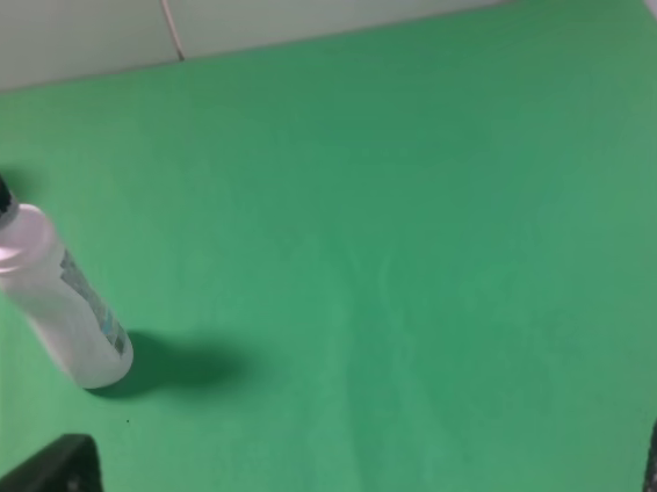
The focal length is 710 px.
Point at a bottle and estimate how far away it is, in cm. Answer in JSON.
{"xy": [51, 291], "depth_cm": 35.6}
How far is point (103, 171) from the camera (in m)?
0.565
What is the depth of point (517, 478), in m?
0.378
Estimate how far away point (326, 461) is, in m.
0.394
